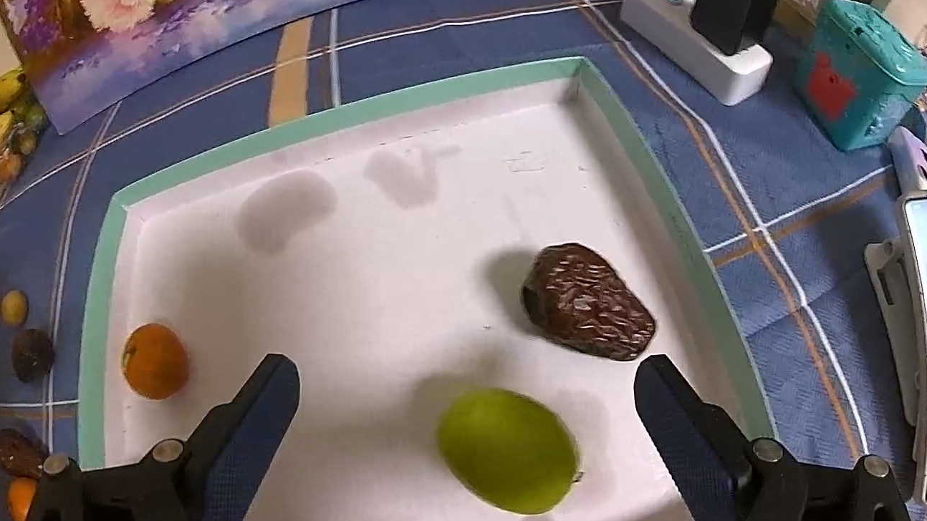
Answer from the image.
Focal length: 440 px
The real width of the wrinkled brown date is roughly 1.4 in.
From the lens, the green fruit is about 4.8 in away.
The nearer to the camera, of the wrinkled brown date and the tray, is the wrinkled brown date.
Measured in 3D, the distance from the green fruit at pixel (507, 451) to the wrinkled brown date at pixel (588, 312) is 2.3 in.
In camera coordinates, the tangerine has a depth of 6.1 in.
